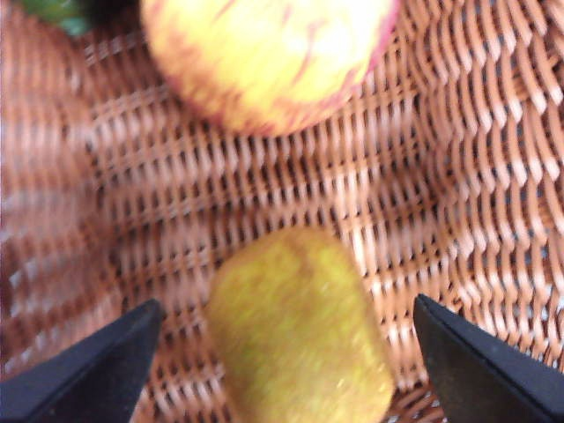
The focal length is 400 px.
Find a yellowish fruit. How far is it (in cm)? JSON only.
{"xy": [300, 330], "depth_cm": 11.1}
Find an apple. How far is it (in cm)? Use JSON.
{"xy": [265, 57], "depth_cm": 9.6}
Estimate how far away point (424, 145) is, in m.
0.165
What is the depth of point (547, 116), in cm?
12.2
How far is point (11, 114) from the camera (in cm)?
12.4
